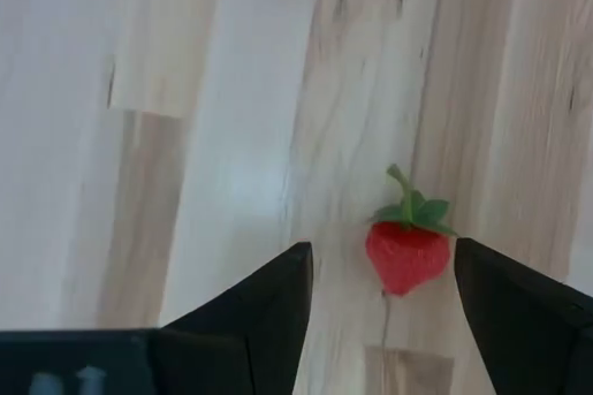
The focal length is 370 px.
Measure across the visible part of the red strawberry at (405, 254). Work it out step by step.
True size ≈ 4.2 cm
Edges: (393, 294), (423, 198)
Apparent size = √((423 − 393)² + (294 − 198)²) = 101 px
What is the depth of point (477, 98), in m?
0.165
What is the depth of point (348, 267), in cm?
16.4
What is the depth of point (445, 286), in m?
0.164
